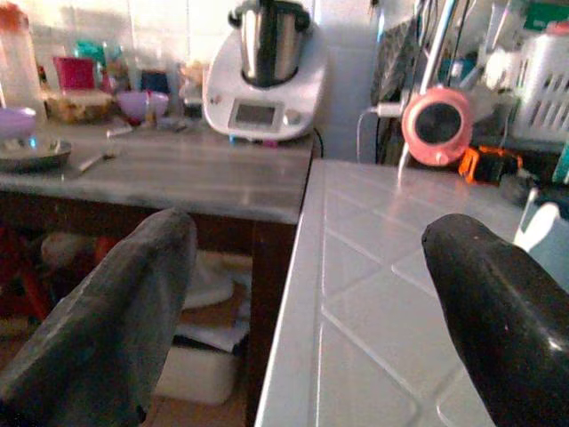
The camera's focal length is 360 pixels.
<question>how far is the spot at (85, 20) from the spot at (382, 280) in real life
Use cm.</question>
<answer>121.1cm.</answer>
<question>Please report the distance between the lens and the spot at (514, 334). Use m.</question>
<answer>0.063m.</answer>
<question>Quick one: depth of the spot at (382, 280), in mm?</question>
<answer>335mm.</answer>
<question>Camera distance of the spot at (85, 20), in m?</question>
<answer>1.094m.</answer>
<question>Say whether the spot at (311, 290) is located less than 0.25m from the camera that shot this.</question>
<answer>No.</answer>
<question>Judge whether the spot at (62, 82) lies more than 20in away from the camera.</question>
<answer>Yes.</answer>
